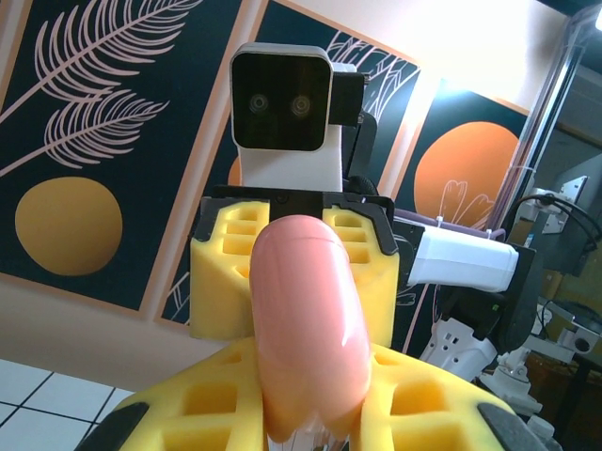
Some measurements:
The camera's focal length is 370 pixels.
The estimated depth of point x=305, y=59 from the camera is 15.0 centimetres.
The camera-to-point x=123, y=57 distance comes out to 63.1 centimetres.
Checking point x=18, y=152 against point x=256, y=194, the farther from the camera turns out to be point x=18, y=152.
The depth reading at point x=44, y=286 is 65.6 centimetres.
